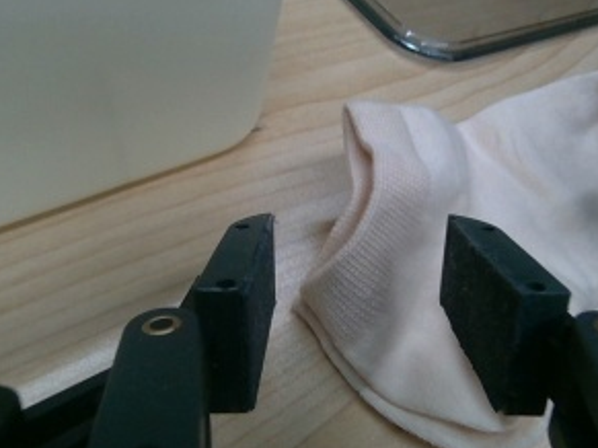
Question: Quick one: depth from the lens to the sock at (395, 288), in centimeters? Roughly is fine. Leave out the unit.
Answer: 12

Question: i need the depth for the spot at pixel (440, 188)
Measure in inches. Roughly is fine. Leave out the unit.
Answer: 4

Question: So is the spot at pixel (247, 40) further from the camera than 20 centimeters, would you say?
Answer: No

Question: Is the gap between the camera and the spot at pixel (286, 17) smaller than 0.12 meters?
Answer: No

